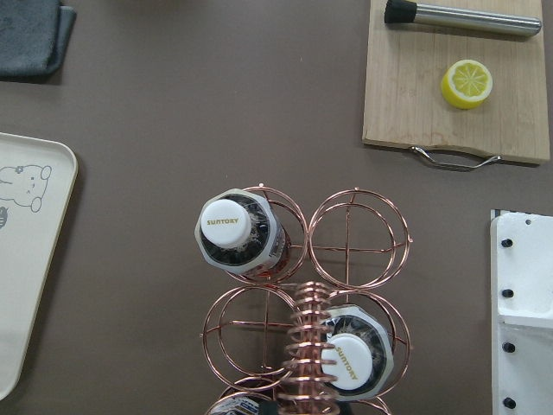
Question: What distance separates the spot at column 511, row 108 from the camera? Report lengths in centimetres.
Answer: Looks like 53.2cm.

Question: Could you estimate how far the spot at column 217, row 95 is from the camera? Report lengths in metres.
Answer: The spot at column 217, row 95 sits about 0.531m away.

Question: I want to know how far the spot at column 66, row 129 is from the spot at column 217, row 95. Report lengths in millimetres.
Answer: Roughly 197mm in a straight line.

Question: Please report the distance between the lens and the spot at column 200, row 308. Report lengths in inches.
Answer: It's about 18.5in away.

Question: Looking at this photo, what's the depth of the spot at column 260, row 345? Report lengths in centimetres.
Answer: It's about 46.3cm away.

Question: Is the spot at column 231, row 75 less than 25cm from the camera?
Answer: No.

